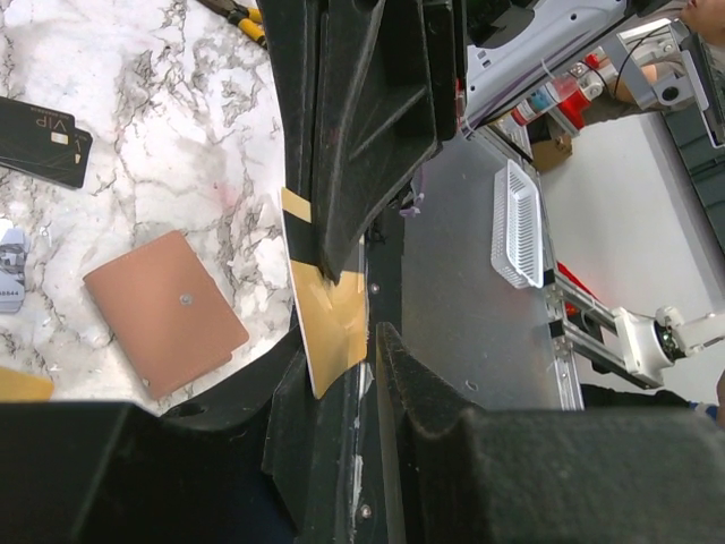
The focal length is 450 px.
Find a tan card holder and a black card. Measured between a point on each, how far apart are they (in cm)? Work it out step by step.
Tan card holder: pixel (172, 322), depth ~ 32.9 cm
Black card: pixel (36, 135), depth ~ 34.0 cm
Gap in the image plane ~ 18.2 cm
Depth gap = 34.0 - 32.9 = 1.1 cm
Total distance = sqrt(gap in the image plane**2 + depth gap**2) = sqrt(18.2**2 + 1.1**2) = 18.2 cm
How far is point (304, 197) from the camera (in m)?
0.13
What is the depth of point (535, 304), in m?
0.81
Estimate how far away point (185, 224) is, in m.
0.40
